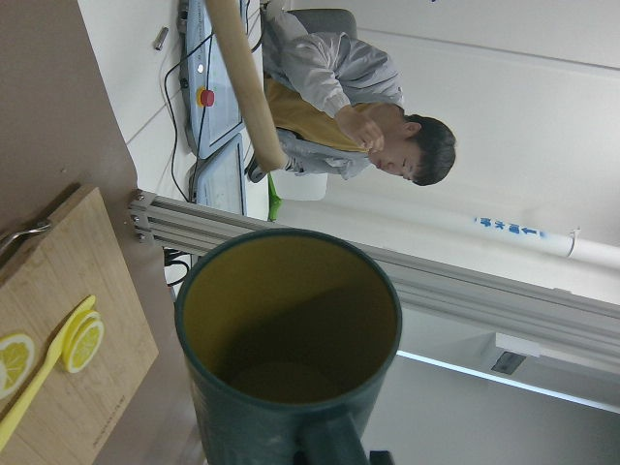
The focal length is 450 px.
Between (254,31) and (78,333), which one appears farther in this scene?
(254,31)

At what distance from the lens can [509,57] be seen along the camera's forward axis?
2.167 meters

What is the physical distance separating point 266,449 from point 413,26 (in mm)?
2385

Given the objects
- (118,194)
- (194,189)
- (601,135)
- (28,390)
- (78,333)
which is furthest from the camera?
(601,135)

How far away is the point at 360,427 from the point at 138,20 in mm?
671

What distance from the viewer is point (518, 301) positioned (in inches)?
18.65

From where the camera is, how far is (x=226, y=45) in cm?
14.3

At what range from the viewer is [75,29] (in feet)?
1.318

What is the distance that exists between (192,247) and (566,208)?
2.662 m

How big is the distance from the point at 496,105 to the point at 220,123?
188.7cm

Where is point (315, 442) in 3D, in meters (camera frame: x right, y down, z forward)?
(0.001, 0.059, 0.128)

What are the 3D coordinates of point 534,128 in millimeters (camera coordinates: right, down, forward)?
(1178, -563, 2370)

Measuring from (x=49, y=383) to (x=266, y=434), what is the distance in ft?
1.349

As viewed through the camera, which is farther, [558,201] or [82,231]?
[558,201]

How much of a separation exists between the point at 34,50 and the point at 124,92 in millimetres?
299

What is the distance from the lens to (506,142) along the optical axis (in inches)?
97.29

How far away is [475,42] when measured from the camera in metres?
2.165

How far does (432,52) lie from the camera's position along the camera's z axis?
2.258m

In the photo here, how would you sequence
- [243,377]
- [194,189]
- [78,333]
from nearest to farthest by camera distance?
[243,377] → [78,333] → [194,189]

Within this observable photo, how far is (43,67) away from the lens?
1.240 ft

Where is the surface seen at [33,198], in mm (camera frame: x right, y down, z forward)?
(-247, -33, 401)

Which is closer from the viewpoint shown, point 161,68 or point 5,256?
point 5,256

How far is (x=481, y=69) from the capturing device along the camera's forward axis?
2243mm
